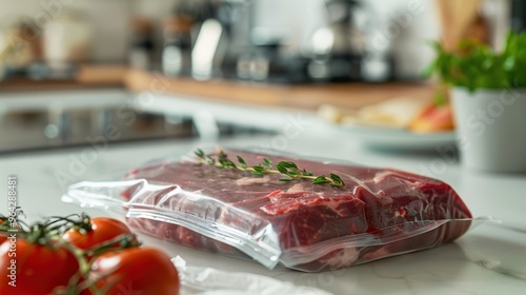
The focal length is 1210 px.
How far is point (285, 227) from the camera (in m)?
0.693
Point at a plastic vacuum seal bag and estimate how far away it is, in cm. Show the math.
Location: (284, 207)
Opposite edges: (66, 194), (470, 222)
Apparent size = √((470 - 66)² + (222 - 194)²) = 405 px
True size ≈ 24.9 cm
Depth = focal length · true size / apparent size = 1210 · 24.9 / 405 = 74.4 cm
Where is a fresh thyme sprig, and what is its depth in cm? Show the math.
Location: (267, 169)
Opposite edges: (196, 155), (344, 183)
Apparent size = √((344 - 196)² + (183 - 155)²) = 151 px
True size ≈ 9.7 cm
Depth = focal length · true size / apparent size = 1210 · 9.7 / 151 = 77.7 cm
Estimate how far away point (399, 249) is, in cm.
74.9
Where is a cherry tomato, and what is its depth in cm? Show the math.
Location: (97, 233)
Opposite edges: (66, 240), (126, 225)
Apparent size = √((126 - 66)² + (240 - 225)²) = 62 px
True size ≈ 3.5 cm
Depth = focal length · true size / apparent size = 1210 · 3.5 / 62 = 68.3 cm
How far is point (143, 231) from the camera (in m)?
0.794
